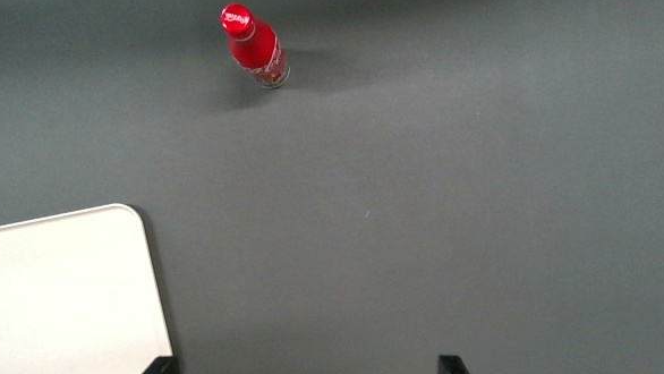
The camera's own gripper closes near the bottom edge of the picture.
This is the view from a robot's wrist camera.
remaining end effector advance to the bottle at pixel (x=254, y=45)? 30.2 cm forward.
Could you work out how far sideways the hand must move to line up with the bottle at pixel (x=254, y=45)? Maybe 6.8 cm left.
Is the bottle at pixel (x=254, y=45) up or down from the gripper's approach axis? Go up.
